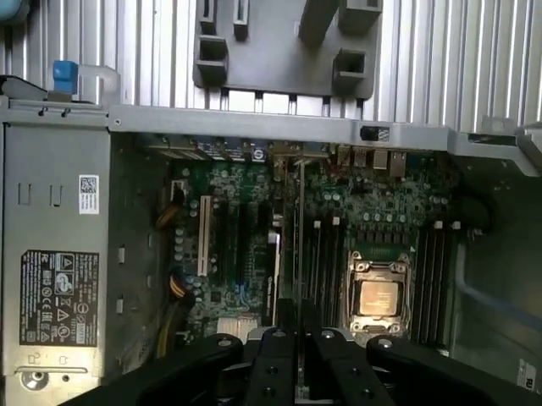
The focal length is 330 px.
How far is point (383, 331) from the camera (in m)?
0.380
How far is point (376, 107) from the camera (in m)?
0.391
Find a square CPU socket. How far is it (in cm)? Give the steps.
Position in the image: (378, 296)
Edge pixels: (360, 298), (398, 298)
Size in the image = 398 - 360 = 38 px
Real size ~ 4.4 cm
Depth = focal length * real size / size in the image = 330 * 4.4 / 38 = 38.2 cm
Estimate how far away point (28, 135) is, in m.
0.212
